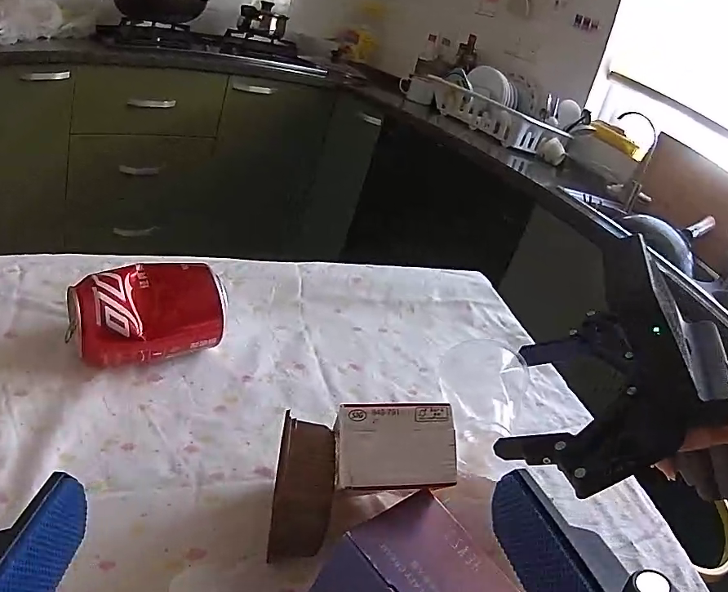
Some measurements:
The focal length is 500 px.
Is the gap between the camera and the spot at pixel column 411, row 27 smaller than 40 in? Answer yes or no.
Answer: No
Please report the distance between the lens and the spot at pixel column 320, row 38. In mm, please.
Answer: 2030 mm
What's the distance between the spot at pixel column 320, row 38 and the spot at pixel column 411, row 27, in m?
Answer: 0.405 m
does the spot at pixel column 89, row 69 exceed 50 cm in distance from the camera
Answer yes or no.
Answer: Yes
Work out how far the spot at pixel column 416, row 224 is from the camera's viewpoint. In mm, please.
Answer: 1418 mm
